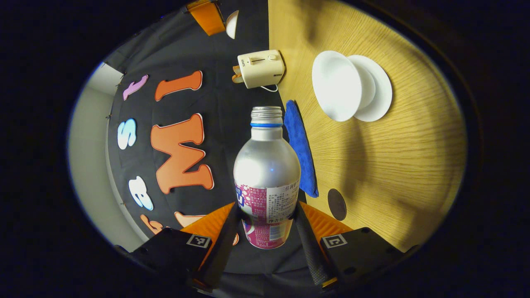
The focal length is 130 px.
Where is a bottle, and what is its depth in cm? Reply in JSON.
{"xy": [267, 164], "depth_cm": 9.1}
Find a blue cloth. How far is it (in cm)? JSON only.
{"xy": [293, 122], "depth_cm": 42.8}
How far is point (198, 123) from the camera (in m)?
0.533
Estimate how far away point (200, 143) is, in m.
0.523
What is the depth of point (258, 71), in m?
0.365
